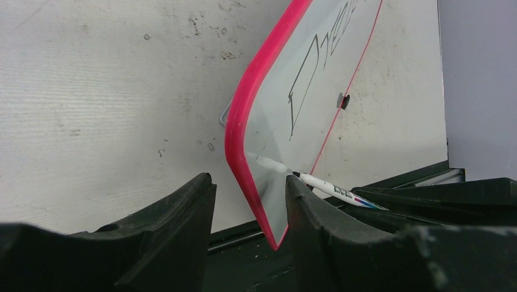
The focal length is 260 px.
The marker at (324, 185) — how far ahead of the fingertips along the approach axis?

Approximately 43 mm

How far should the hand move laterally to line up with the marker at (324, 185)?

64 mm right

